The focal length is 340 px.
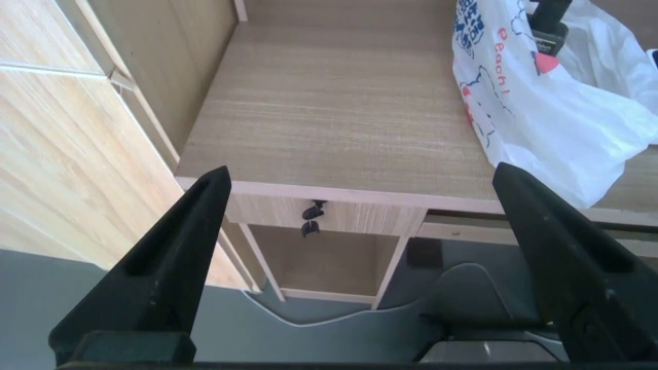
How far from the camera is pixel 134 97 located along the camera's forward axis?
358 millimetres

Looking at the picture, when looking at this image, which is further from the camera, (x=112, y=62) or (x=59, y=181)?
(x=59, y=181)

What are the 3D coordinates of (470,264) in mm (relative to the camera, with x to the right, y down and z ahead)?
(435, 213, 1006)

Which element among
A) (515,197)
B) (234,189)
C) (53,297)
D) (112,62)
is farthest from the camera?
(53,297)

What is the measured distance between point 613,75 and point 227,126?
46.0 centimetres

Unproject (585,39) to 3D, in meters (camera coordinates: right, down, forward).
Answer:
(0.335, -0.196, 0.428)

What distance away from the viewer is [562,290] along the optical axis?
3.56 inches

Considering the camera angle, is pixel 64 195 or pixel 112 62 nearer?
pixel 112 62

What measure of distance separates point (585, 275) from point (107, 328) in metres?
0.108

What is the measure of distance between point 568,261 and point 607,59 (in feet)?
1.508

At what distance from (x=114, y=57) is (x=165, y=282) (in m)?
0.325

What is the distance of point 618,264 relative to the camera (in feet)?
0.273

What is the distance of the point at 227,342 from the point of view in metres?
0.916

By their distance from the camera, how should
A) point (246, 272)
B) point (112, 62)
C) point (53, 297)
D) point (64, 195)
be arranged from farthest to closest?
point (53, 297) > point (246, 272) > point (64, 195) > point (112, 62)

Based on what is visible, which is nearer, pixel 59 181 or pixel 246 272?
pixel 59 181

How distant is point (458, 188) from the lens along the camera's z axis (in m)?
0.372

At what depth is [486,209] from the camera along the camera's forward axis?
376 millimetres

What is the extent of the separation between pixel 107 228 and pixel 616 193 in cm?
80.1

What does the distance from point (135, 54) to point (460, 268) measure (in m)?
0.955

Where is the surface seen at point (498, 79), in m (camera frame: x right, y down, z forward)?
(0.190, -0.123, 0.367)

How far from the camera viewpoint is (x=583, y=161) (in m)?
0.311

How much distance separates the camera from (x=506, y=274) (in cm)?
98.5

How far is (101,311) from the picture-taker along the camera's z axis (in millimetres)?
72
